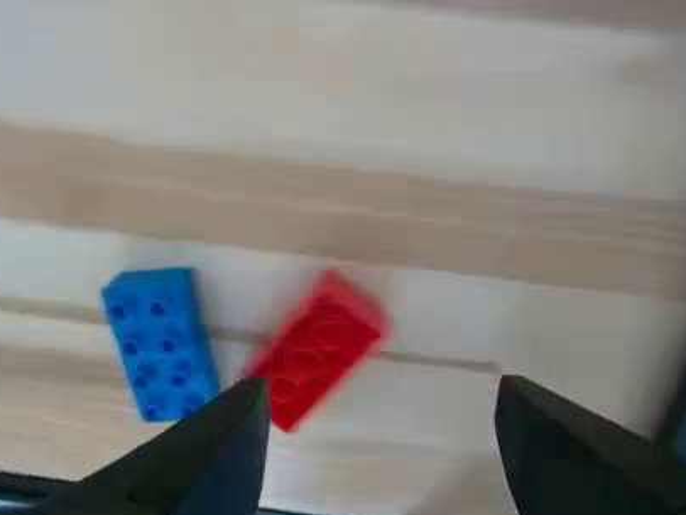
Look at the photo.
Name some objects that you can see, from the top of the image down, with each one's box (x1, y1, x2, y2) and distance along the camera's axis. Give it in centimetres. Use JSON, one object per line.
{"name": "blue toy brick", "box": [101, 268, 220, 422], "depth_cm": 22.5}
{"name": "red toy brick", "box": [243, 270, 389, 432], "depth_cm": 21.8}

